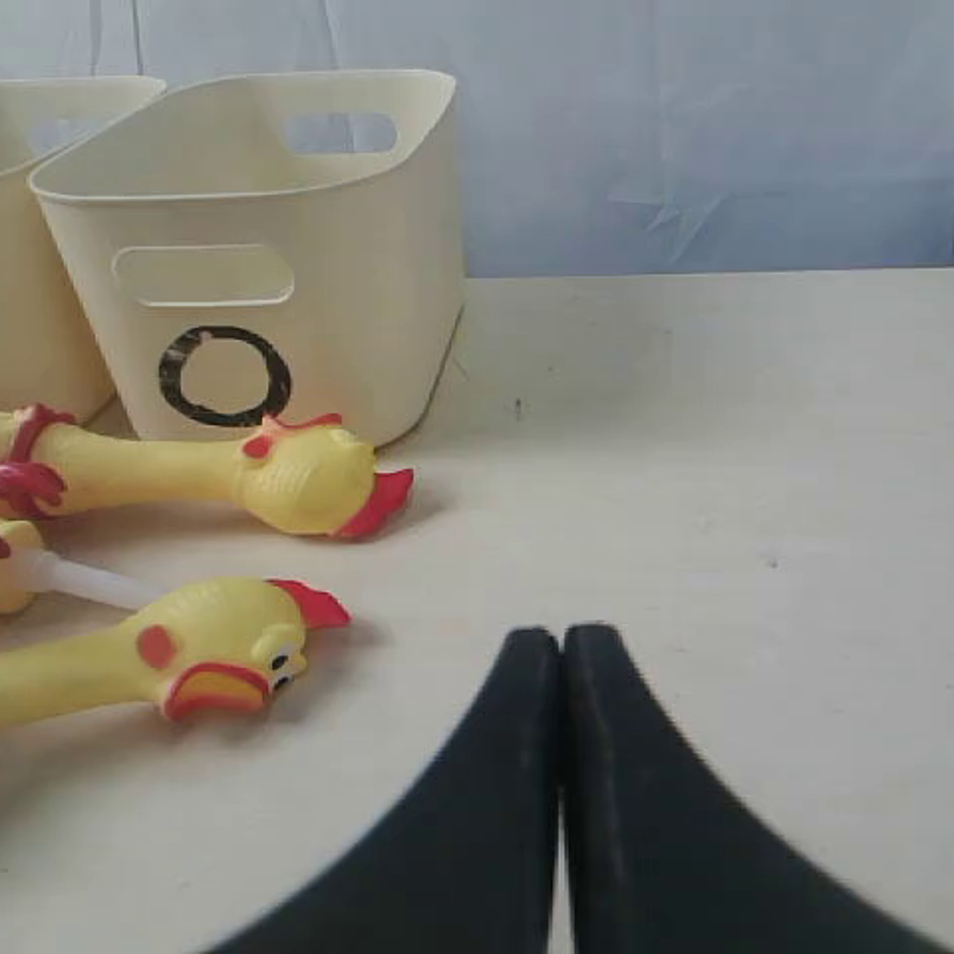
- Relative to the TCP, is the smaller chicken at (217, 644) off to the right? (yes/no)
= no
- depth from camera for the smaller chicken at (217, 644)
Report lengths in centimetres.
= 34
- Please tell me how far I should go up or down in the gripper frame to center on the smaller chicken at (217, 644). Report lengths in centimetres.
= down: 11
